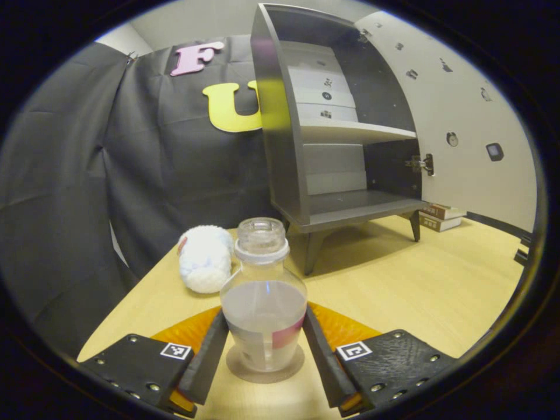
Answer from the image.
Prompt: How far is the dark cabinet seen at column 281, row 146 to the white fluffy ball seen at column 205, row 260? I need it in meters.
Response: about 0.309 meters

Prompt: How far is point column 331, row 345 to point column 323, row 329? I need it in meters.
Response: about 0.019 meters

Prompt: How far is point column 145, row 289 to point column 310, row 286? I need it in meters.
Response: about 0.396 meters

